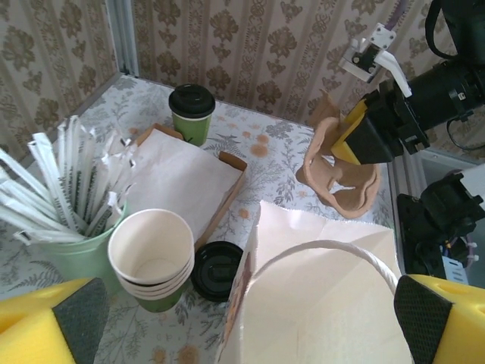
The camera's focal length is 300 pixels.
Q1. Give the horizontal offset in the image from the fingertips to the loose black lid at [220, 269]. Round it. Write numbers in words.
A1. left: four centimetres

Q2. Is the green holder at [80, 258] sitting left or right of the fingertips?
A2. left

Q3. how far forward along the approach axis is the loose black lid at [220, 269] relative to the finger tips
Round it. Write numbers in words.
A3. twenty-eight centimetres

Q4. Tell me whether the jaws would still fall short of the green holder at [80, 258] once pushed 30 centimetres along their axis. Reply YES or NO.
A4. NO

